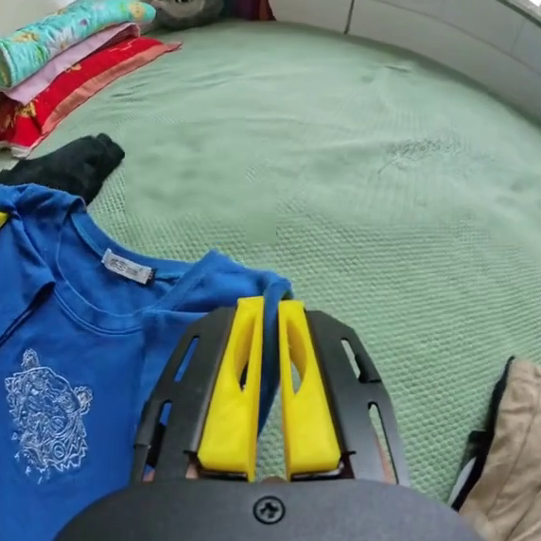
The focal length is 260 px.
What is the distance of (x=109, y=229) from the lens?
31.4cm

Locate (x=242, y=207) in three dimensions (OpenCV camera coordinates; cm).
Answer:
(-3.4, -7.8, 32.4)

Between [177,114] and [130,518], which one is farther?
[177,114]

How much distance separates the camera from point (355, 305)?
0.845ft

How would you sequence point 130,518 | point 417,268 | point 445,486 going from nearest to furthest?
1. point 130,518
2. point 445,486
3. point 417,268

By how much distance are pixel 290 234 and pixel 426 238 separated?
172 millimetres

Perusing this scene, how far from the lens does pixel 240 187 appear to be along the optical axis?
1.120ft

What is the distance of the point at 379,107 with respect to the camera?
499mm

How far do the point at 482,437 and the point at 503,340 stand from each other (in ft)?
0.402

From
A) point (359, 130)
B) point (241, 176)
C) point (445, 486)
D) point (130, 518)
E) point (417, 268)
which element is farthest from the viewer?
point (359, 130)

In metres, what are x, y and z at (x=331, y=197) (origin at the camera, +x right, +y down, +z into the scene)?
(0.078, -0.096, 0.334)

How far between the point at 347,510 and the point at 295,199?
324 millimetres

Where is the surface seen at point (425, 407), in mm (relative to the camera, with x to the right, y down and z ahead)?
(146, 124, 200)

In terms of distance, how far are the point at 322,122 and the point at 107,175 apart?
0.372 metres

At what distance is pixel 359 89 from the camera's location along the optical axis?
55.0cm

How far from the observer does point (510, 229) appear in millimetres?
322

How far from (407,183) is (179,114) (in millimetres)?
429

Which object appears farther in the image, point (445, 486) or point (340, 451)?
point (445, 486)

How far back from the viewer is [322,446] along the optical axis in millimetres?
57

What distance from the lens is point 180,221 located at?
315 mm

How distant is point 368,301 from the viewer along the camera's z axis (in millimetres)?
261

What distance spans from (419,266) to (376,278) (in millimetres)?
60

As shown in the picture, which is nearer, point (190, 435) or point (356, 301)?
point (190, 435)
